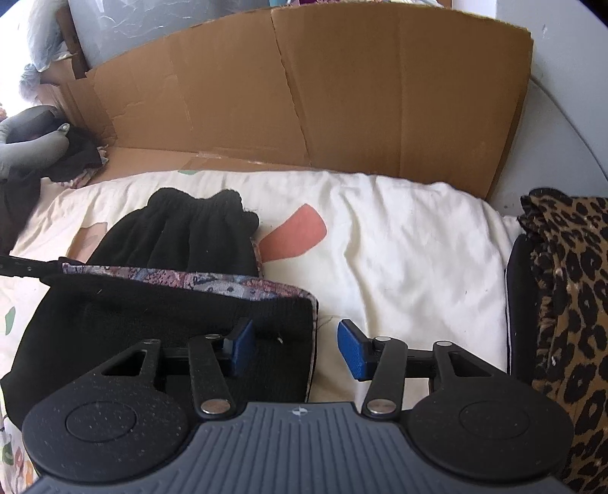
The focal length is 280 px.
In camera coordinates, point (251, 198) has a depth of 31.0 cm.
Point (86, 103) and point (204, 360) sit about 69.9 cm from each other.
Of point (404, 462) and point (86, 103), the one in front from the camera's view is point (404, 462).
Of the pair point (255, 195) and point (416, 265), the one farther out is point (255, 195).
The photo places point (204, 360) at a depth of 7.5 cm.
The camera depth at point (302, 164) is 35.3 cm.
